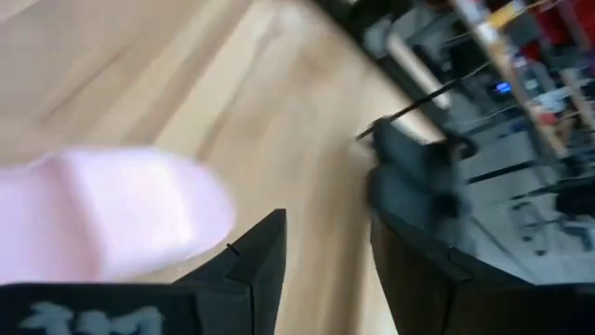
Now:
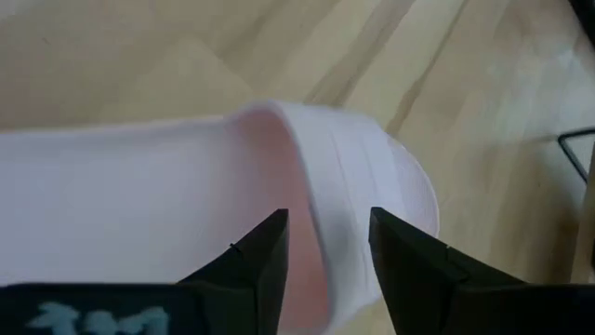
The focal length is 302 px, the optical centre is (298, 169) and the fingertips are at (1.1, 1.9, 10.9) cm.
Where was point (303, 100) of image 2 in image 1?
[118, 141]
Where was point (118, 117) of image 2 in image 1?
out of view
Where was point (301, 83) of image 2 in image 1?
[119, 124]
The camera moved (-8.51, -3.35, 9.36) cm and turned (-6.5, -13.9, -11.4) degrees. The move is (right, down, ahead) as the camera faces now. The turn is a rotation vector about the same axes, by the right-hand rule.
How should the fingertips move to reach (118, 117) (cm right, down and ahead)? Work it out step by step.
In image 1: out of view, so can't triangulate
Estimated depth: about 13.7 cm
Right of the camera = (x - centre x) * depth / focal length = (118 - 298) * 13.7 / 302 = -8.2 cm
Down from the camera = (y - centre y) * depth / focal length = (117 - 169) * 13.7 / 302 = -2.4 cm
From the fingertips = (right, down, depth) - fingertips = (-8.2, -2.4, 13.7) - (1.1, 1.9, 10.9) = (-9.3, -4.3, 2.8) cm
Between the fingers? no
